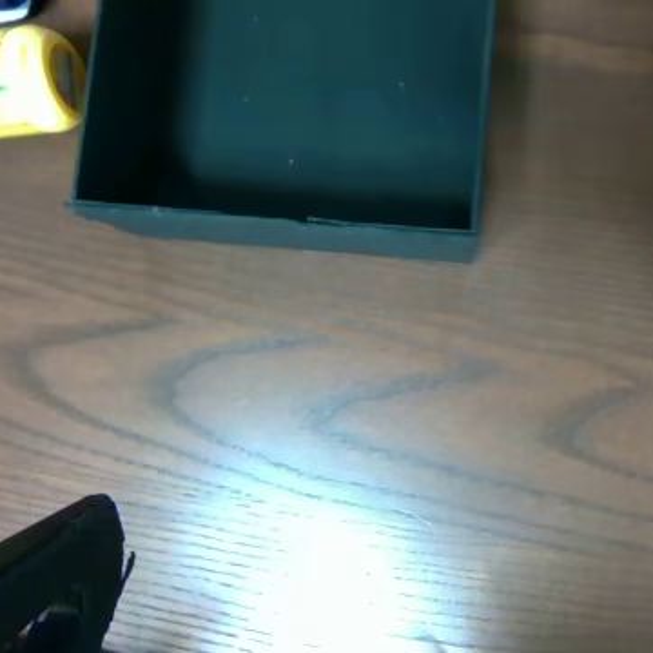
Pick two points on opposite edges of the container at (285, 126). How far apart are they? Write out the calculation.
Physical span ≈ 21.4 cm
Edges: (87, 103), (485, 131)
Span in pixels = √((485 - 87)² + (131 - 103)²) = 399 px
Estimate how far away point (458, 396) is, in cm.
34.1
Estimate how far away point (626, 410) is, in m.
0.334
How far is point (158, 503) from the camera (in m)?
0.351
